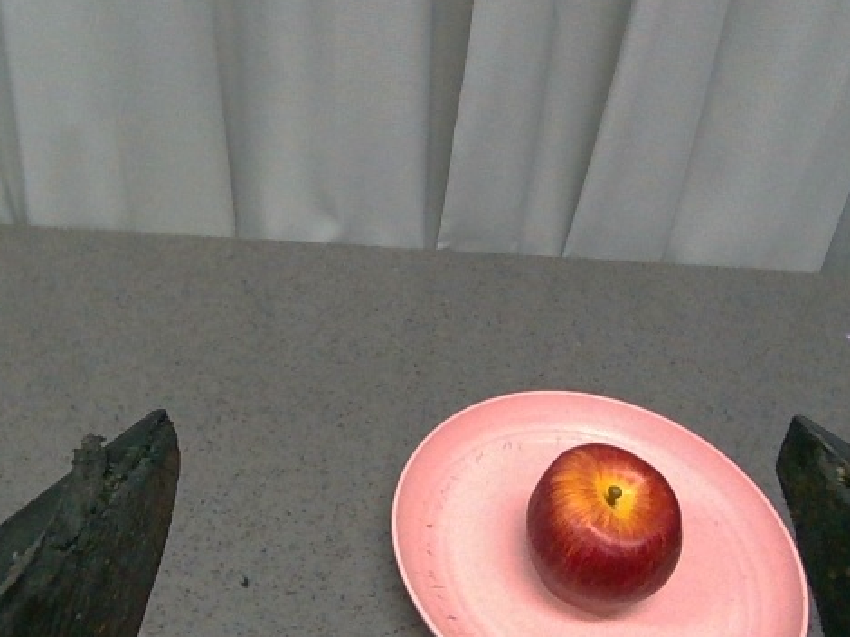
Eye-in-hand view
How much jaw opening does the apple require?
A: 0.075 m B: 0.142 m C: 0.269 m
A: 0.075 m
